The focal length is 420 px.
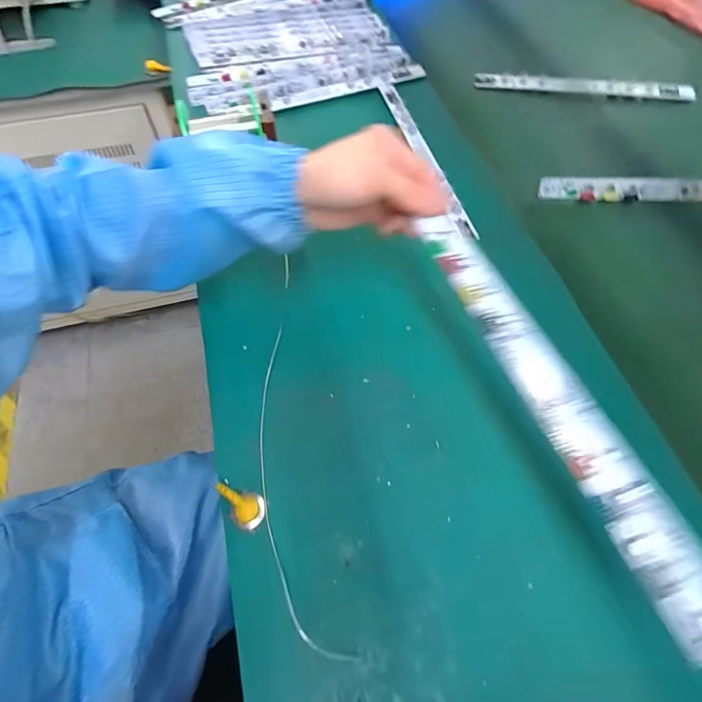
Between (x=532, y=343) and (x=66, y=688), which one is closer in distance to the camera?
(x=532, y=343)

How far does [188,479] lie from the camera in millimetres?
491

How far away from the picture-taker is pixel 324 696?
10.57 inches

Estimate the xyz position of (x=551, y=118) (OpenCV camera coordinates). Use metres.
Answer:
(0.270, -0.317, 0.548)

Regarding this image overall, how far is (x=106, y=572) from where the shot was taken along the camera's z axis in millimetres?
397

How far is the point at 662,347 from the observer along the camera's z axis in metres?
0.38

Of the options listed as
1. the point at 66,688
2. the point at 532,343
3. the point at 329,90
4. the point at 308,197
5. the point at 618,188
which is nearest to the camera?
the point at 532,343

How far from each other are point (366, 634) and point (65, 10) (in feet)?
3.46

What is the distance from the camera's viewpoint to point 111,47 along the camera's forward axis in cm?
65.5

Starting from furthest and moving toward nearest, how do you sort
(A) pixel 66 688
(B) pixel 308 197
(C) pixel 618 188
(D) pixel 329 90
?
1. (D) pixel 329 90
2. (C) pixel 618 188
3. (A) pixel 66 688
4. (B) pixel 308 197

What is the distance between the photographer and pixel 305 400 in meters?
0.36

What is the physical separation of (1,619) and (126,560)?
0.13 metres

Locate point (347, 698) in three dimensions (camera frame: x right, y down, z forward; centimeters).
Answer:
(-0.3, 21.0, 26.7)

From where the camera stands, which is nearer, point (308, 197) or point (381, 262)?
point (308, 197)

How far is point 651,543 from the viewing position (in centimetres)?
22.1

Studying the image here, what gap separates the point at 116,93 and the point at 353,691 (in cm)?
82.8

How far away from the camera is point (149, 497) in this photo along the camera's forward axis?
473mm

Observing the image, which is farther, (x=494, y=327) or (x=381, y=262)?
(x=381, y=262)

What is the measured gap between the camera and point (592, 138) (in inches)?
21.06

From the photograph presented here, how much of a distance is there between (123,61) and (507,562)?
2.751 ft

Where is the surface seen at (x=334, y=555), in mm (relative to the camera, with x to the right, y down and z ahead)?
(-12, 144, 305)

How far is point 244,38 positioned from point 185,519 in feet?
2.18

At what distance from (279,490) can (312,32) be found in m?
0.65
